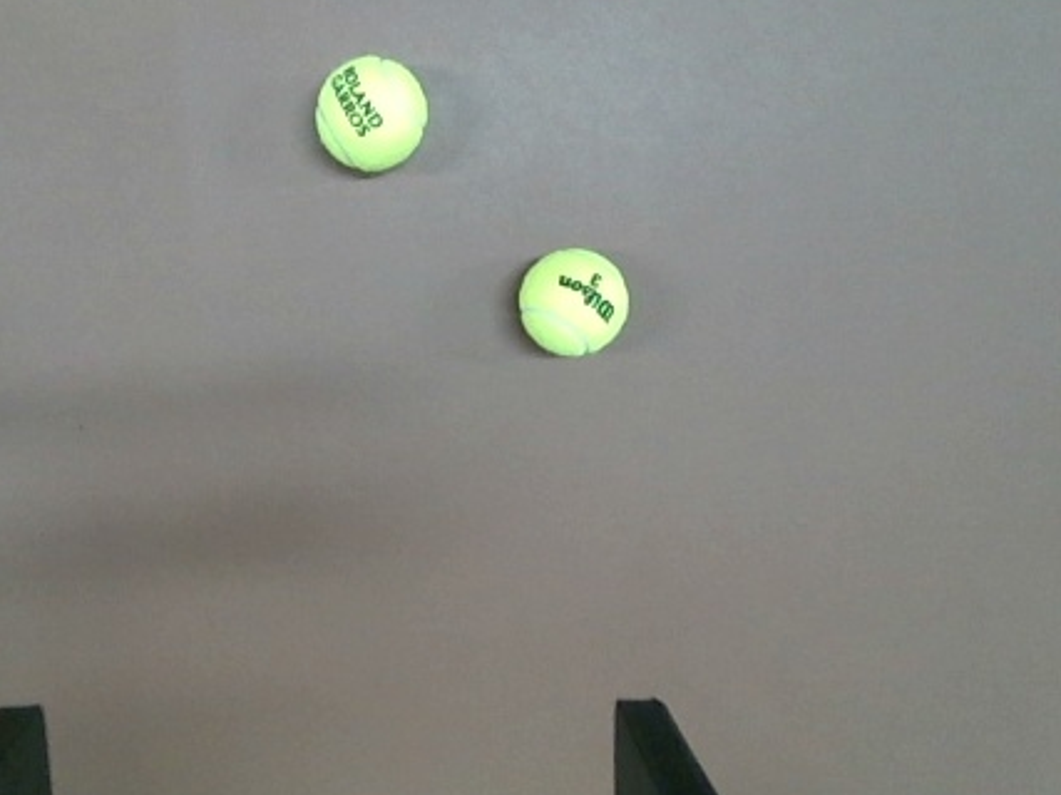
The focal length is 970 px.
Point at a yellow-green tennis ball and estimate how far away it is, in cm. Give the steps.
Position in the image: (371, 118)
Endpoints: (356, 167), (386, 60)
Apparent size = √((386 − 356)² + (167 − 60)²) = 111 px
Real size ≈ 6.6 cm
Depth = focal length × real size ÷ apparent size = 970 × 6.6 ÷ 111 = 57.7 cm
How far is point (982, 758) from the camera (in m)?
0.695
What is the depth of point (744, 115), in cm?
62.2
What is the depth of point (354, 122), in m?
0.569
